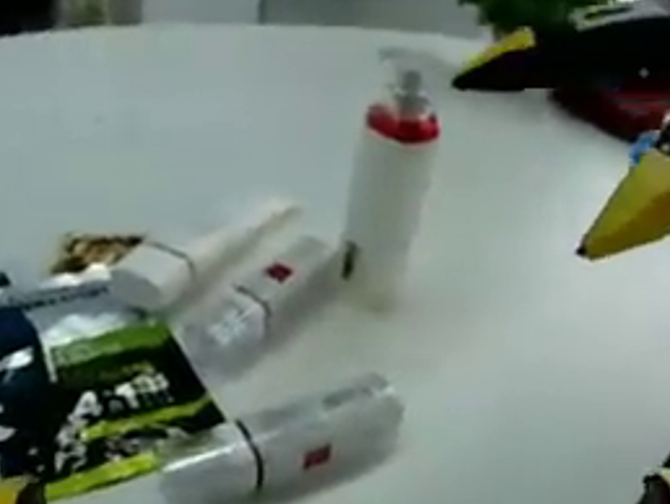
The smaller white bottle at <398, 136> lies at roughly 30.8 cm from the camera.
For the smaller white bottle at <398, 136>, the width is 4.4 cm.
